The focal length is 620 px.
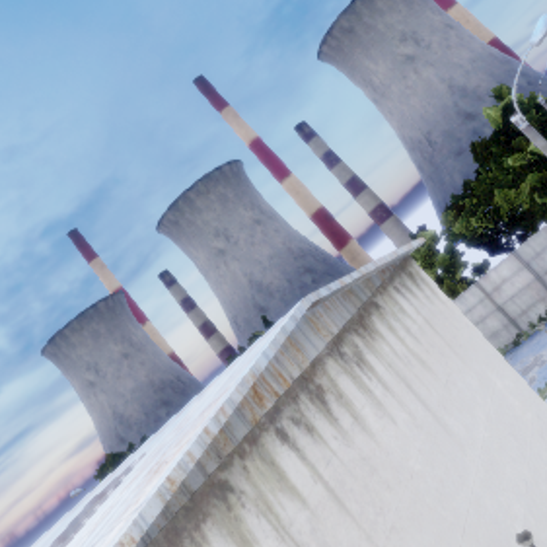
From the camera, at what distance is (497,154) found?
127 feet

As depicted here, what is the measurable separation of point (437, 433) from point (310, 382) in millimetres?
3715

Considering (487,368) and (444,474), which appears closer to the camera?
(444,474)

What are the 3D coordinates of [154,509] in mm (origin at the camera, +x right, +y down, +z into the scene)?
(-1343, 2552, 7692)

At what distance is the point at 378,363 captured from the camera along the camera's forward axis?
47.7ft

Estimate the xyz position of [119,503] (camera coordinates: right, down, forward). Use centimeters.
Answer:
(-222, 317, 978)

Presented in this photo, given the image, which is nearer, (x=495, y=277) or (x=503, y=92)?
(x=495, y=277)

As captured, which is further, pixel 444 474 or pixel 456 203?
pixel 456 203

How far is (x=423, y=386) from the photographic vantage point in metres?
15.3

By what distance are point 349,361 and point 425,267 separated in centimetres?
2669

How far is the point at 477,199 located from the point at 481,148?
3.31m

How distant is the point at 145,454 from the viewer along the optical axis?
13.0 m

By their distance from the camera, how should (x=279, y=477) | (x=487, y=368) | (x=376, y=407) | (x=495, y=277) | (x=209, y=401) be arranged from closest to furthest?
(x=279, y=477) → (x=209, y=401) → (x=376, y=407) → (x=487, y=368) → (x=495, y=277)

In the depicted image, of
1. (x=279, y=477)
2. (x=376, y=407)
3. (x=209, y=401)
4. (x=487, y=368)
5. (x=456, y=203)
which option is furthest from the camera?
(x=456, y=203)

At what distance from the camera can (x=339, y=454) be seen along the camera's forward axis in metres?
11.6

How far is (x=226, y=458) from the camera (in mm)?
9758

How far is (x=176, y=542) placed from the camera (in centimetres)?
839

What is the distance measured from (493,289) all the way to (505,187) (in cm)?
703

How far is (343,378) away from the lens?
13182mm

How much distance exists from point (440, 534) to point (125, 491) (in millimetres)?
5667

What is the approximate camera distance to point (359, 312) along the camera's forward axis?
1544 centimetres

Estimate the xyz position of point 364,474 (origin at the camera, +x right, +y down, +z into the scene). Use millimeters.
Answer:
(1590, 3329, 11774)

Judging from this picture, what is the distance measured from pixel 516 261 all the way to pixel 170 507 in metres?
30.5
